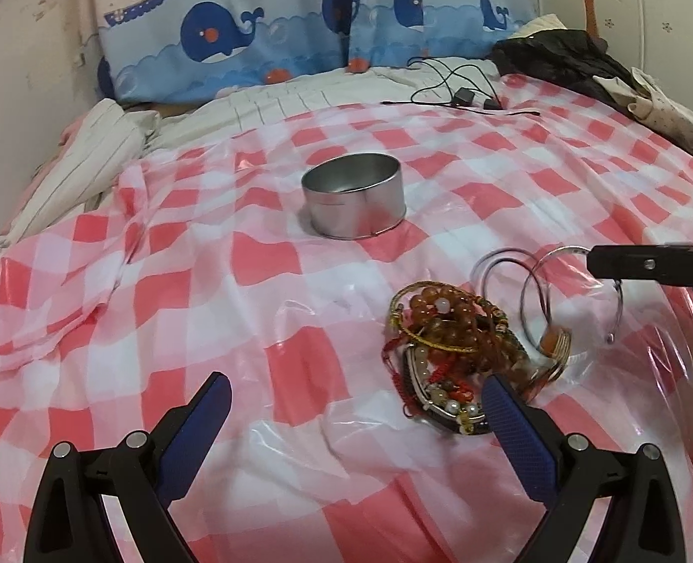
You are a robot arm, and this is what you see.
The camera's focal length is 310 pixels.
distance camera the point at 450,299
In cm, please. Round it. The z-distance from the camera to the point at 450,299 is 18 cm.
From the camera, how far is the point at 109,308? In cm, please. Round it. In this image, the depth of the point at 109,308 is roughly 22 cm.
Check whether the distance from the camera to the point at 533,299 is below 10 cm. no
